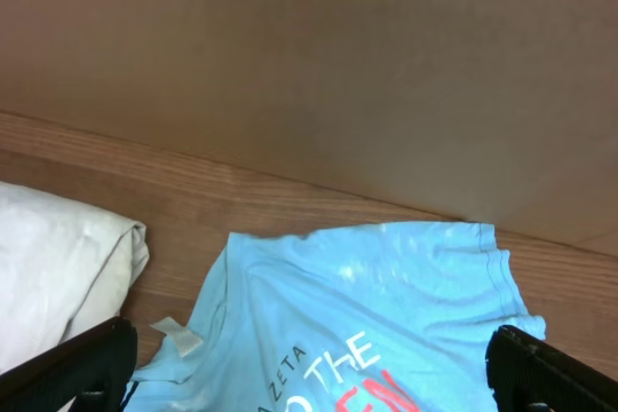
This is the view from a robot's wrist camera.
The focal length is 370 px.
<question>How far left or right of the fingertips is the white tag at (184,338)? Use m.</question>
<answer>Something like 0.131 m to the left.</answer>
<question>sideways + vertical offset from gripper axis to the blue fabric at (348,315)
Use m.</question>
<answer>Shift 0.037 m to the right and 0.213 m down.</answer>
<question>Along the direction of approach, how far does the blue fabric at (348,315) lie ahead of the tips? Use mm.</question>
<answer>242 mm from the fingertips.</answer>
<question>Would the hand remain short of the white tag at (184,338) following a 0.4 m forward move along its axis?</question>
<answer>No.</answer>
